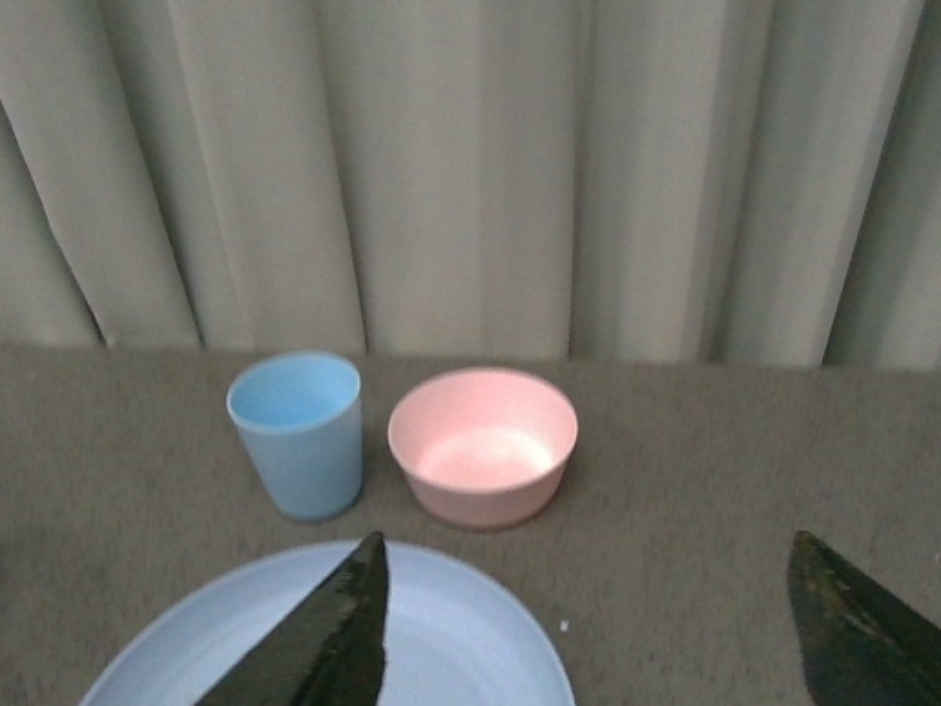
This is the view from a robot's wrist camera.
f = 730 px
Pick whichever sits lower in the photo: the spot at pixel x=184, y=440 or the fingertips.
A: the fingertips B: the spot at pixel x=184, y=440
A
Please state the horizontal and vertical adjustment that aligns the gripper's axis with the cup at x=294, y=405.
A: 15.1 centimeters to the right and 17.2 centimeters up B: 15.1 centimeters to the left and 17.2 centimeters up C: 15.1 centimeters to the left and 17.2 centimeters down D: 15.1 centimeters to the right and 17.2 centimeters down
C
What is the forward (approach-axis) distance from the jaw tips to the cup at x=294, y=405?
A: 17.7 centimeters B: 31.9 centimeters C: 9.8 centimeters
B
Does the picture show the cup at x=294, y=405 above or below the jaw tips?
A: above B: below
A
